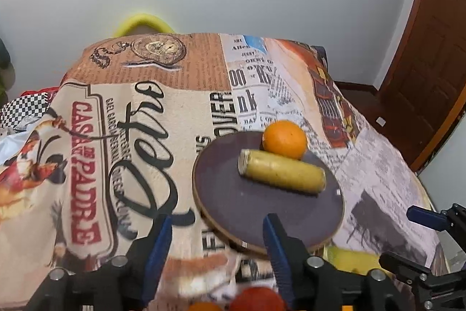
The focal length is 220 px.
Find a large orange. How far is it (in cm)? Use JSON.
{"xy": [283, 137], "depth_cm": 27.9}
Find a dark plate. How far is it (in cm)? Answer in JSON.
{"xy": [236, 204], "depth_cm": 25.0}
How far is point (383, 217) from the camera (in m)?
0.26
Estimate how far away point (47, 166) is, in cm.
23.2
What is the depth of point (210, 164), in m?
0.27
